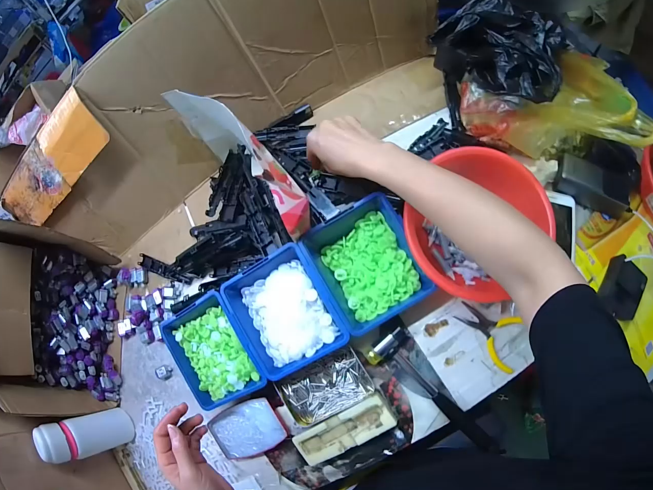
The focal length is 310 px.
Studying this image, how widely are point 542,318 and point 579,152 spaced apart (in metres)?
0.363

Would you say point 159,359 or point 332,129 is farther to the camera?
point 159,359

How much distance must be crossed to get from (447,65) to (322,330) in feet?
1.557

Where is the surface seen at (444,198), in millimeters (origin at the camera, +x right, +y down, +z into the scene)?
(106, -43, 267)

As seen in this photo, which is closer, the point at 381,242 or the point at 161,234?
the point at 381,242

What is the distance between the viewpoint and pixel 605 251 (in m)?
0.333

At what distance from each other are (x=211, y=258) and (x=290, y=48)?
33.1cm

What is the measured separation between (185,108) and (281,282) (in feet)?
0.878

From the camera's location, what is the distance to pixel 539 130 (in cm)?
29.7

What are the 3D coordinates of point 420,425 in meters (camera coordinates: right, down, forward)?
(0.121, 0.245, 0.358)

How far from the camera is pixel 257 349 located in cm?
37.6

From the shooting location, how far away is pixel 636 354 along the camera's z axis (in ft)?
0.944

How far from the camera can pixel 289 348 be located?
38.2cm

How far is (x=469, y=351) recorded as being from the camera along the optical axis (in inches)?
14.49

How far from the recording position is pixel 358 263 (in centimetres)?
39.9

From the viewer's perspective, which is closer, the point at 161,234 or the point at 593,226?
the point at 593,226

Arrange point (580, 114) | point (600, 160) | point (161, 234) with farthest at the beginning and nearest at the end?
point (161, 234)
point (600, 160)
point (580, 114)

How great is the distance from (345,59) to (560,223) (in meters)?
0.497

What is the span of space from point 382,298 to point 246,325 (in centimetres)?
17.9

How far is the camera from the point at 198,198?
50.5cm

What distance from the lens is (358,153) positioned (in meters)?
0.328

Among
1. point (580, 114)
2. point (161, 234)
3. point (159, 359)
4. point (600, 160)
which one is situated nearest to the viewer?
point (580, 114)

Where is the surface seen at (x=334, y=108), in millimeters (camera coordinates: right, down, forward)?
(10, -230, 495)
